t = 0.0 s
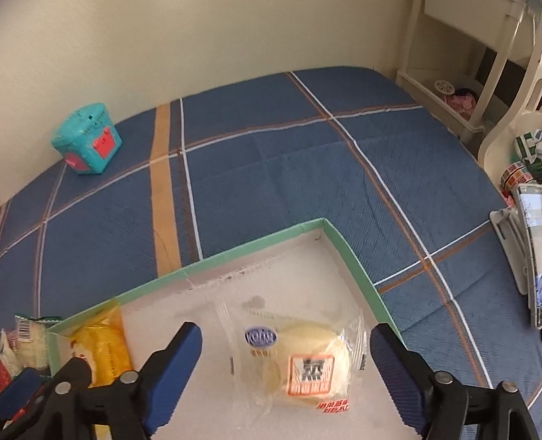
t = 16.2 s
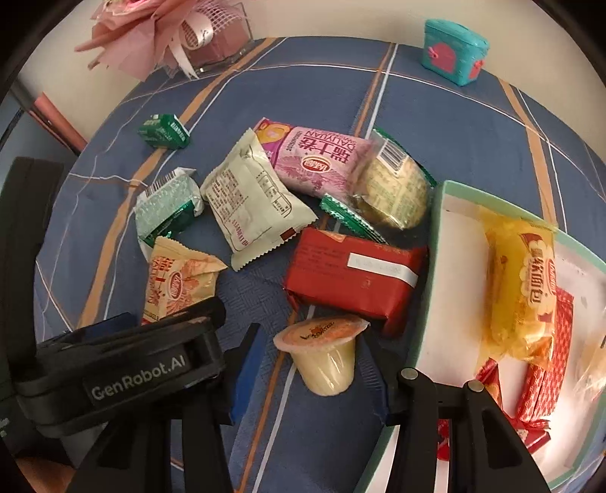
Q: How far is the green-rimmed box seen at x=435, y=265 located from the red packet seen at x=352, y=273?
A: About 46 mm
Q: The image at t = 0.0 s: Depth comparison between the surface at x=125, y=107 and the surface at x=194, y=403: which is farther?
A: The surface at x=125, y=107
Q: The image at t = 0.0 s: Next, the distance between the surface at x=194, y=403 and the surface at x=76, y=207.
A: About 295 mm
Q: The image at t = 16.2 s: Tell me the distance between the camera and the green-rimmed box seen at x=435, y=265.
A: About 110 mm
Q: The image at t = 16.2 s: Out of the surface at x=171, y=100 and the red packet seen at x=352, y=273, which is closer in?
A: The red packet seen at x=352, y=273
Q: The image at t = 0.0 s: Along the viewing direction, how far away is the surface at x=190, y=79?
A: About 382 mm
